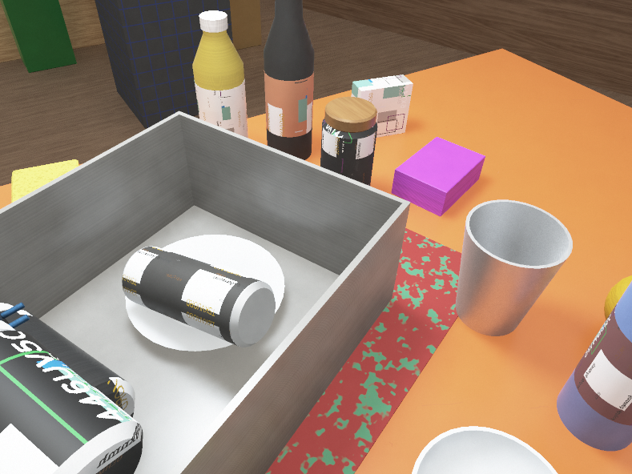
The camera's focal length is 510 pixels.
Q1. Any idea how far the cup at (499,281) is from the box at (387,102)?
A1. about 360 mm

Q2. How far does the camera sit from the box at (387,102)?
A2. about 696 mm

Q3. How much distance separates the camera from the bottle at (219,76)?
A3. about 577 mm

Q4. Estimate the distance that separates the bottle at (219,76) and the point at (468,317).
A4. about 371 mm

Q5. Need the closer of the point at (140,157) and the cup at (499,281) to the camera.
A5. the cup at (499,281)

